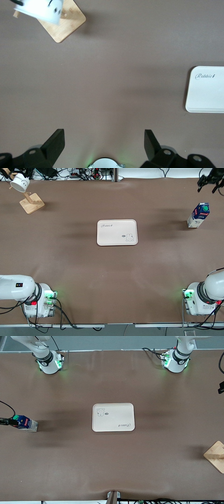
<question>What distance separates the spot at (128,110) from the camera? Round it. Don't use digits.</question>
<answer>sixty-five centimetres</answer>
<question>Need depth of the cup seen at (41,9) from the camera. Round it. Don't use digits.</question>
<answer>twenty-nine centimetres</answer>
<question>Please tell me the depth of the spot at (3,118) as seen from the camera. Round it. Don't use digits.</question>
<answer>sixty-six centimetres</answer>
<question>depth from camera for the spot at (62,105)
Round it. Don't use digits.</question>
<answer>sixty-four centimetres</answer>
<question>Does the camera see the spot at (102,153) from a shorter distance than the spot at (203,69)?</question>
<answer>no</answer>
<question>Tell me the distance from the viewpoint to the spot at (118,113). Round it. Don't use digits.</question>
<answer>sixty-five centimetres</answer>
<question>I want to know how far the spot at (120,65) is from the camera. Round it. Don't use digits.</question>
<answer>sixty centimetres</answer>
